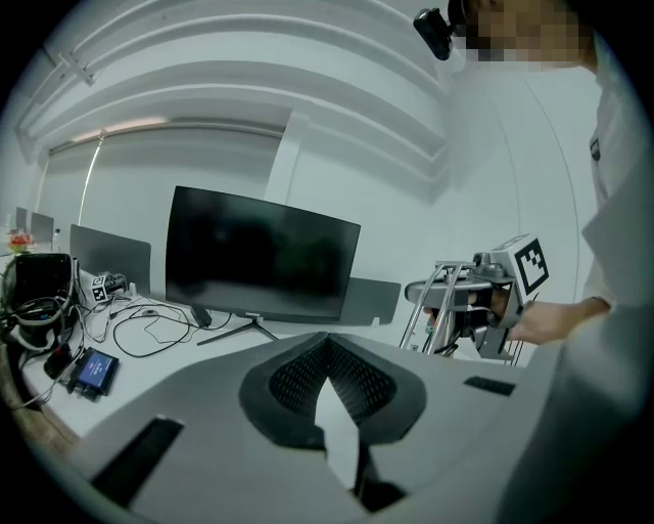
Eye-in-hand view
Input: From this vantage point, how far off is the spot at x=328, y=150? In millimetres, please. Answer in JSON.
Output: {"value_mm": 679}
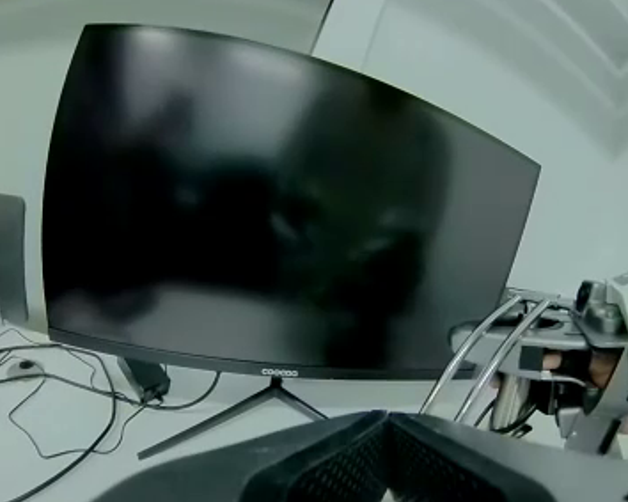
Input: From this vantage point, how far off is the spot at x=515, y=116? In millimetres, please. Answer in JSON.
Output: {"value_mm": 509}
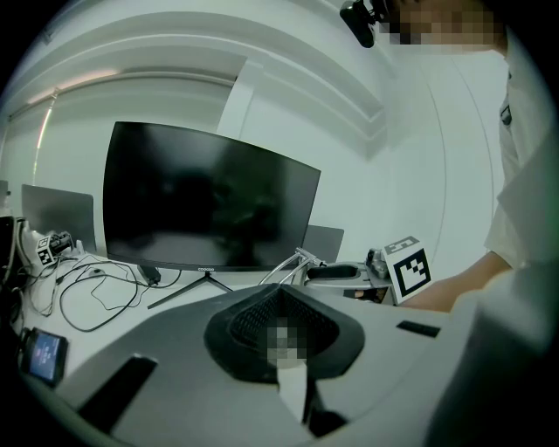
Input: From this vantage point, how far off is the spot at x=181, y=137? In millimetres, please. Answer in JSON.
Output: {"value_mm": 229}
